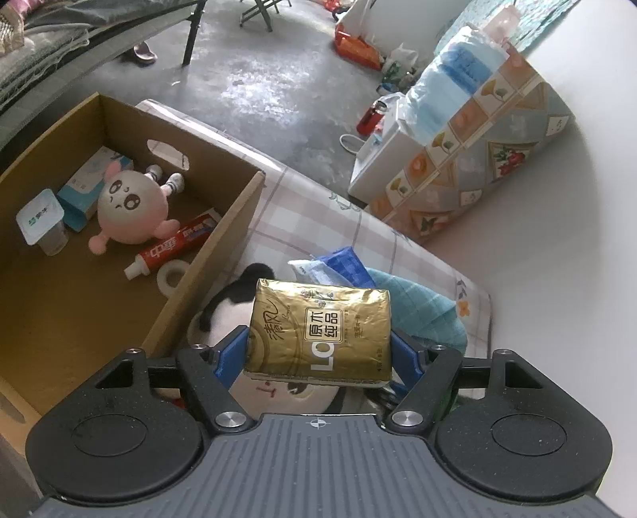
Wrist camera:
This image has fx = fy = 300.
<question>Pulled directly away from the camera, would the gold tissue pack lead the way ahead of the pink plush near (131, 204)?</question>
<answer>no</answer>
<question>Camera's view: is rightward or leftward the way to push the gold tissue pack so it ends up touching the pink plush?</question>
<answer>leftward</answer>
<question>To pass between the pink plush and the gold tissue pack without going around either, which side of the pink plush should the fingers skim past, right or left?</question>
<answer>right</answer>
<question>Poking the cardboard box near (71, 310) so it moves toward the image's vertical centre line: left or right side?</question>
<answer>left</answer>
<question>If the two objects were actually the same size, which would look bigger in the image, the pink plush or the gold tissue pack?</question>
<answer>the gold tissue pack</answer>
